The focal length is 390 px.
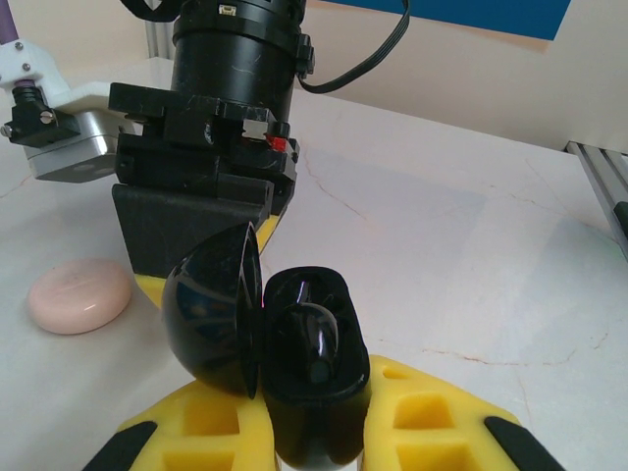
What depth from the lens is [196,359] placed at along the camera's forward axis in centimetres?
6.2

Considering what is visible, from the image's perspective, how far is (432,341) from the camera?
0.23m

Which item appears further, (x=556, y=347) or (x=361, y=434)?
(x=556, y=347)

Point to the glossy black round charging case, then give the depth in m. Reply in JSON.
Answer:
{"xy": [309, 368], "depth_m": 0.065}

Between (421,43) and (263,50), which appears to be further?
(421,43)

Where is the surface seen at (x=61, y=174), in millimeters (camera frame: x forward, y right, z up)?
(188, -125, 30)

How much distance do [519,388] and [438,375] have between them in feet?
0.15

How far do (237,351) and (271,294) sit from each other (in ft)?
0.09

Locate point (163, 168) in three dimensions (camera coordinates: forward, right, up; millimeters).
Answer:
(155, -61, 27)

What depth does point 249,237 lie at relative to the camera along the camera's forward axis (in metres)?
0.09

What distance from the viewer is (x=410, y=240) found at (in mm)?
309

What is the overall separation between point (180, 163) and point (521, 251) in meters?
0.28

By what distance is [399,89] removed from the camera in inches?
24.62

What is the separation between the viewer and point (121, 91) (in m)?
0.14

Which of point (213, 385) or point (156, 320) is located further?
point (156, 320)

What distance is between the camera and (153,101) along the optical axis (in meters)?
0.14

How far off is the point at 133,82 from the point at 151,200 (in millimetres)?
506

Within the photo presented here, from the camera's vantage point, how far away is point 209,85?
0.16 m
